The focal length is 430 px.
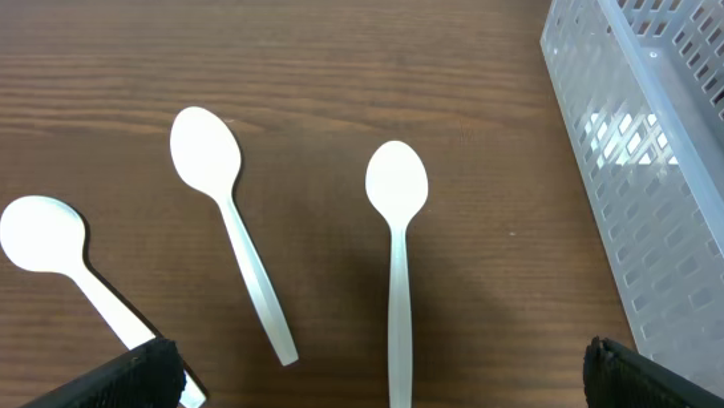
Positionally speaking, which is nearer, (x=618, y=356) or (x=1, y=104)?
(x=618, y=356)

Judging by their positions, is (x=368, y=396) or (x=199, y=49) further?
(x=199, y=49)

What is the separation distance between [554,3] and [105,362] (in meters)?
0.354

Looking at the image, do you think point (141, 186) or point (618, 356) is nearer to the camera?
point (618, 356)

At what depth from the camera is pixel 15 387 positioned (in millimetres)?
198

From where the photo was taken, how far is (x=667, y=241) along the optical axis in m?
0.181

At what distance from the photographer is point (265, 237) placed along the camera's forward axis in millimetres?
242

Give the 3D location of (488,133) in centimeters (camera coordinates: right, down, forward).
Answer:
(8.5, -4.7, 28.7)

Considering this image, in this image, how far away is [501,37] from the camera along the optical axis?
34.5 centimetres

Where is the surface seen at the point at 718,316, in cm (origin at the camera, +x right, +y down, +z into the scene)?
(13.1, 4.2, 15.2)

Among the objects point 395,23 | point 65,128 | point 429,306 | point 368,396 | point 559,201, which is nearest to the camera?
point 368,396

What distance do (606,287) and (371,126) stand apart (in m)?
0.170

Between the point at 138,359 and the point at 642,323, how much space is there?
8.56 inches

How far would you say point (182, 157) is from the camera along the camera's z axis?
10.37 inches

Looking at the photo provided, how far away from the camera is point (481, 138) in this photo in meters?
0.284

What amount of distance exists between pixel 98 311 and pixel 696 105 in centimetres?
40.0

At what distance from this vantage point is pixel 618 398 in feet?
0.259

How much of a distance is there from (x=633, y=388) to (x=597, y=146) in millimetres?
202

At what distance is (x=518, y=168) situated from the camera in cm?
27.1

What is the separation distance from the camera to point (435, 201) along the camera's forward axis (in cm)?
25.6

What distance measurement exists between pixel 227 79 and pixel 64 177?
12.2cm

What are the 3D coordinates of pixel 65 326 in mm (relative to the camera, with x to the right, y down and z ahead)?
(-144, 60, 213)

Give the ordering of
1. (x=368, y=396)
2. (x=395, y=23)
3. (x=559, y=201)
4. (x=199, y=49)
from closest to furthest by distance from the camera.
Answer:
(x=368, y=396), (x=559, y=201), (x=199, y=49), (x=395, y=23)
